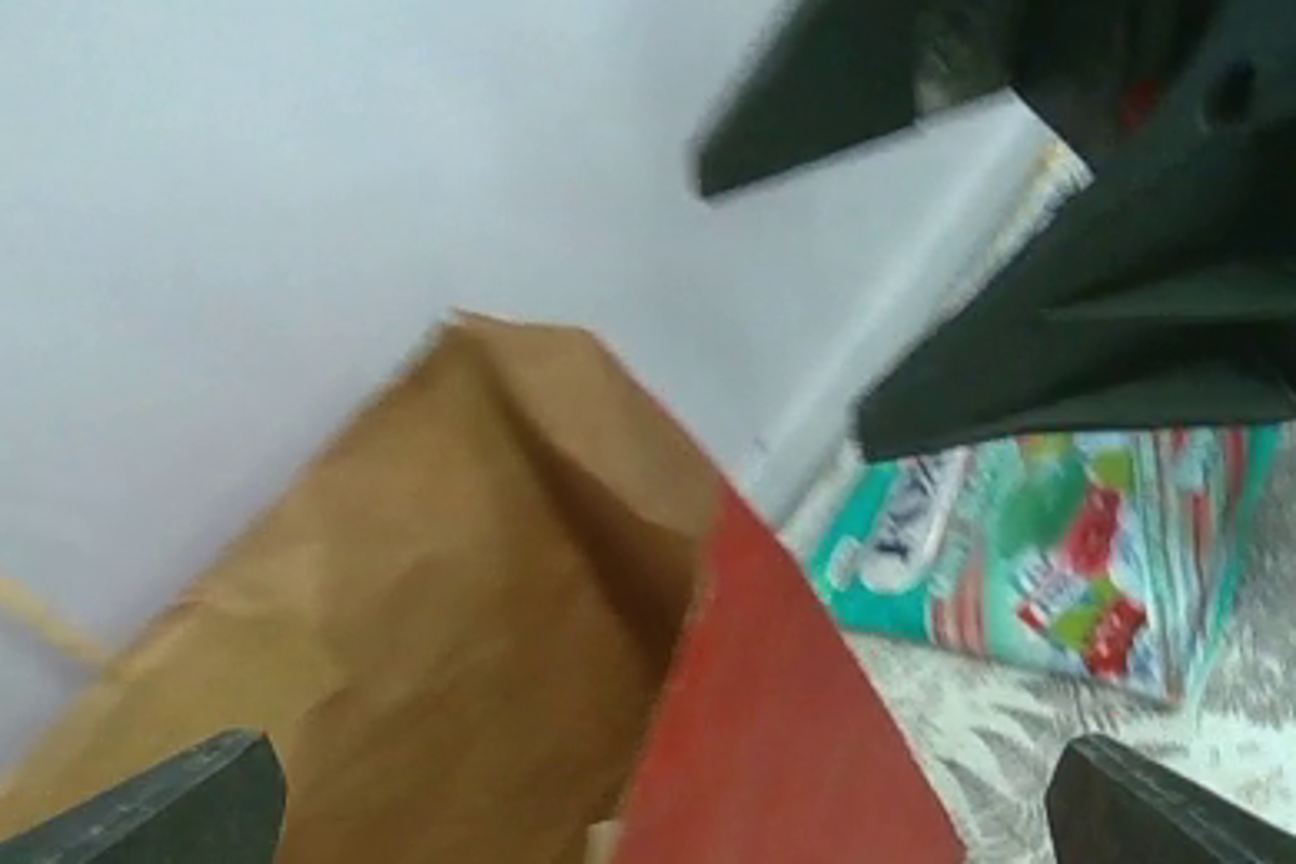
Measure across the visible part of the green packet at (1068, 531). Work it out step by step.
Actual span ≈ 16.8 cm
Endpoints: (854, 482), (1237, 570)
Span in the image = √((1237 - 854)² + (570 - 482)²) = 393 px
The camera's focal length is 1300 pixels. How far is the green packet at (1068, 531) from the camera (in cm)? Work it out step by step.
Depth = focal length · actual span / span in the image = 1300 · 16.8 / 393 = 55.6 cm
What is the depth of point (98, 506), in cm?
39.3
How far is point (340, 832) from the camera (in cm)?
39.9
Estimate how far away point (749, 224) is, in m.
0.573
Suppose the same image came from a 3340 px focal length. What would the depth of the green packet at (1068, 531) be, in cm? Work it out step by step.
Depth = focal length · actual span / span in the image = 3340 · 16.8 / 393 = 142.8 cm
